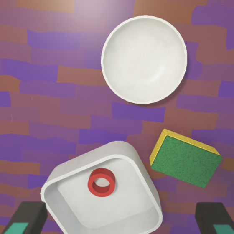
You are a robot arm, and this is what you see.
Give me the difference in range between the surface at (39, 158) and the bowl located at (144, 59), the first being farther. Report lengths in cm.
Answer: Approximately 6.8cm.
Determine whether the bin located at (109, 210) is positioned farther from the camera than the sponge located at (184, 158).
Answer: yep
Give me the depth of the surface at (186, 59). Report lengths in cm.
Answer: I'd estimate 30.0cm.
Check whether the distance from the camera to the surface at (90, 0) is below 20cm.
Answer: nope
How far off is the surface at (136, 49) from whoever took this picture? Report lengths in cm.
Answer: Close to 32.9cm.
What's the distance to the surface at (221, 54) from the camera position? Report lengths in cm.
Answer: Its depth is about 32.7cm.
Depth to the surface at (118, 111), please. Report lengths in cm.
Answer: It's 36.4cm away.
